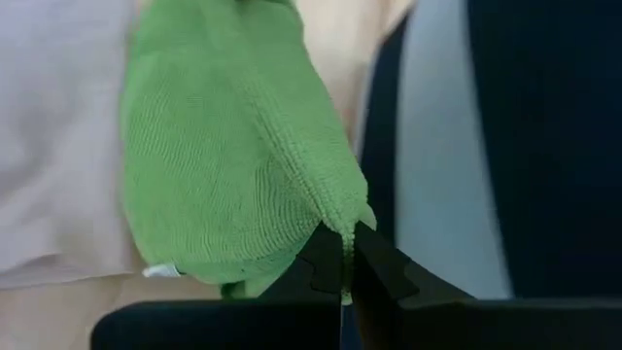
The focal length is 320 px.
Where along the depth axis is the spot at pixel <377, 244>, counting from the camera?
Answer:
0.083 metres
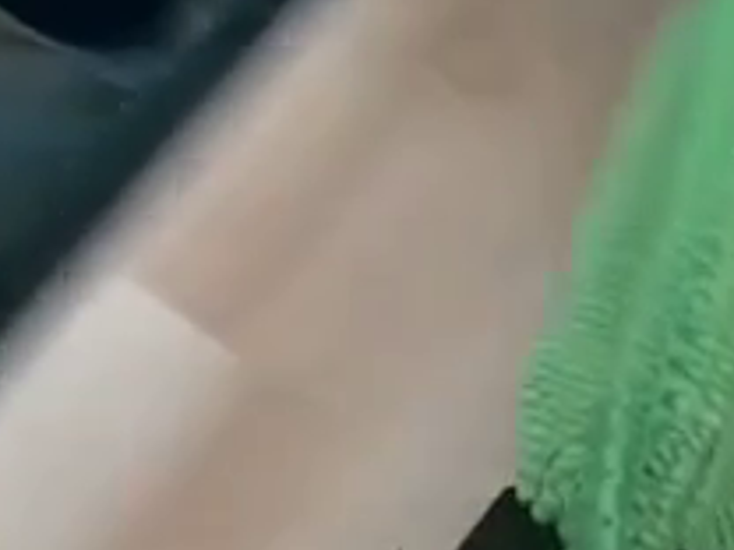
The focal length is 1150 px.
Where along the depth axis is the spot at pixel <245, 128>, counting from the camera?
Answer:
0.225 metres
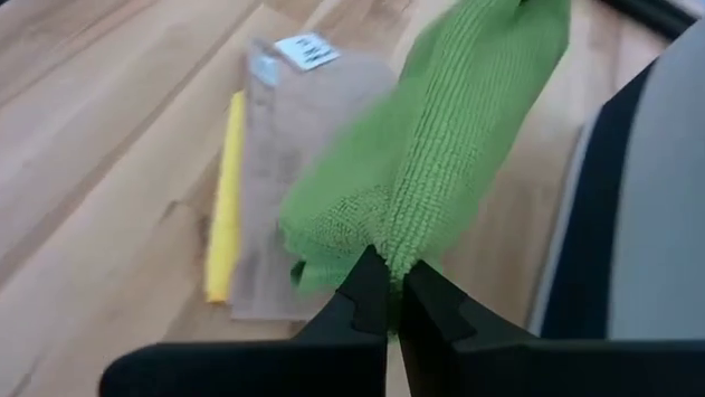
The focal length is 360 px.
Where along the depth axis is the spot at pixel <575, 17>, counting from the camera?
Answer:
0.493 metres
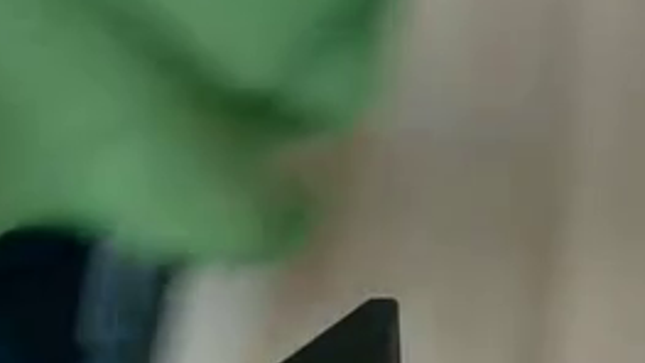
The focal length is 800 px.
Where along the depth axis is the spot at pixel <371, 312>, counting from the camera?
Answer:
0.101 metres
